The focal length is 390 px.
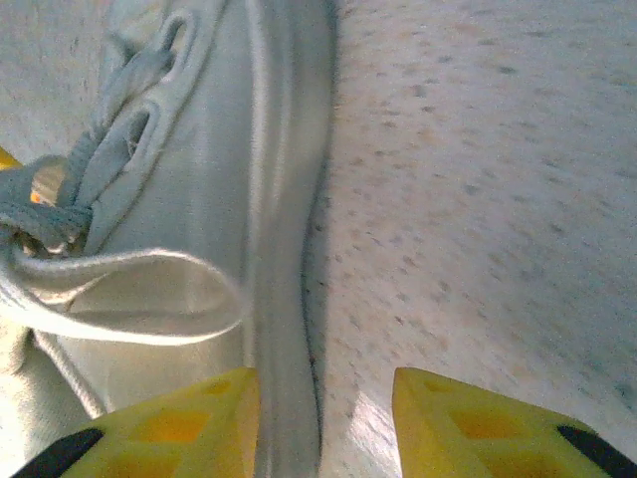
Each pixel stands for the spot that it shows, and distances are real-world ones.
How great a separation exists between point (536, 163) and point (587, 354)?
0.058m

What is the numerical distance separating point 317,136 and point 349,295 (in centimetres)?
6.0

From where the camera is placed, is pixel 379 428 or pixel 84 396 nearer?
pixel 84 396

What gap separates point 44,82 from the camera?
25.6 centimetres

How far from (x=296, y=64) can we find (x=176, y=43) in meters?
0.038

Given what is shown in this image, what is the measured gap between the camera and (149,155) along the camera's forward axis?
0.112 metres

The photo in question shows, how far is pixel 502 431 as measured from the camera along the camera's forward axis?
0.069 meters

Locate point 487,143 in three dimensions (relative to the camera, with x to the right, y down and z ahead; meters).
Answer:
(0.054, -0.032, 0.126)

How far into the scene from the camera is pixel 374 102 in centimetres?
14.5

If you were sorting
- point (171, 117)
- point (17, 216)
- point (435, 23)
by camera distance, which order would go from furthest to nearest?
point (435, 23) → point (171, 117) → point (17, 216)

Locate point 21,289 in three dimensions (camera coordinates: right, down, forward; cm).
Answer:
(-6.9, 1.1, 8.9)

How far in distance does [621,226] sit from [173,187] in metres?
0.127

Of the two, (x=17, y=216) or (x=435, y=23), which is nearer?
(x=17, y=216)

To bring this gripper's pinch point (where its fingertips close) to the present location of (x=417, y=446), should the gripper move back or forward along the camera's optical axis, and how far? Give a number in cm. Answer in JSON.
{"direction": "back", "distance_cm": 2.1}

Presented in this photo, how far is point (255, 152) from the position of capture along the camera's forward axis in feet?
0.394

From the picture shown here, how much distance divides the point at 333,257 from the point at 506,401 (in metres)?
0.089

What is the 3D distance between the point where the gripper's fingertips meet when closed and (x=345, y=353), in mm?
57

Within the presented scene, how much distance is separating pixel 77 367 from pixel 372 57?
0.453ft

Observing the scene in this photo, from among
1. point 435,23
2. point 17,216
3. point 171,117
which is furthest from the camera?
point 435,23

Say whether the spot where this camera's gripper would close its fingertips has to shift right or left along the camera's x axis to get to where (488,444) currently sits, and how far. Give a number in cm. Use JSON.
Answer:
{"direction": "right", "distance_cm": 2.4}

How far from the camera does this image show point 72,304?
9.7cm

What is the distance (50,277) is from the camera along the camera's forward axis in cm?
9.2

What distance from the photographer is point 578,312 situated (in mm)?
113

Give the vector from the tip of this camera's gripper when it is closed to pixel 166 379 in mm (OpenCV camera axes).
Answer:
(-43, 2, 11)

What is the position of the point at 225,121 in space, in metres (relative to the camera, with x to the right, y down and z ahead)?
(-0.028, -0.036, 0.116)

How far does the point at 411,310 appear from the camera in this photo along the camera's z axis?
5.40 inches

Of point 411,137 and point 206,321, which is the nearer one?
point 206,321
